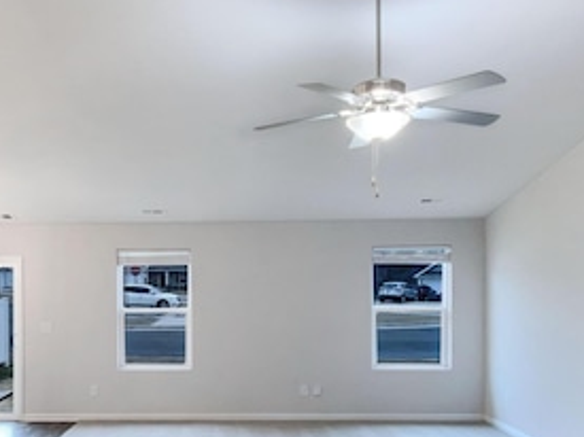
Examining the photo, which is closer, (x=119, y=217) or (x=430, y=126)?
(x=430, y=126)

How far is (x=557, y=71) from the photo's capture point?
423 cm

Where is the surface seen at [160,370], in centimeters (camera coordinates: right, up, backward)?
(-157, -180, -663)

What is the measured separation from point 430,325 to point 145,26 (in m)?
5.28

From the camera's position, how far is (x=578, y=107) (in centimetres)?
471

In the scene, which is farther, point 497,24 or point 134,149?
point 134,149

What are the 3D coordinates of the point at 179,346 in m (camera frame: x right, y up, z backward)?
(-1.50, -1.70, -7.44)

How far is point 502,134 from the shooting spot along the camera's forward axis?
16.7 ft

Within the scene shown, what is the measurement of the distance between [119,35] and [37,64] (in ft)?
2.05

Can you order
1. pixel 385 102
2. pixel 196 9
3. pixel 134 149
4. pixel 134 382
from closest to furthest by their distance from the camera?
pixel 385 102 < pixel 196 9 < pixel 134 149 < pixel 134 382

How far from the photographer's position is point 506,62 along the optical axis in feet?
13.3

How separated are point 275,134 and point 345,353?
3.10m

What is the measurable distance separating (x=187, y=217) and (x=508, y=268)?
346cm

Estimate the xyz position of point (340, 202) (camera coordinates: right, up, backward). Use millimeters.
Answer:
(458, 113, -6478)

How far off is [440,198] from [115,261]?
11.9 feet

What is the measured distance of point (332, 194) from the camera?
6.20 meters

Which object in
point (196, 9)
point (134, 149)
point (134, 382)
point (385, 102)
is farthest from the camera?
point (134, 382)

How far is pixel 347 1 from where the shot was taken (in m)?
3.36

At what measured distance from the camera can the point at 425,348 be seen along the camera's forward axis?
8.30 metres

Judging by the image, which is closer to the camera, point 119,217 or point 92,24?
point 92,24

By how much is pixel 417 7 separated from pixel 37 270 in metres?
5.09

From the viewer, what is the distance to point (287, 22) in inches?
138

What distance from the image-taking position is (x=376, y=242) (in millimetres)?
7100
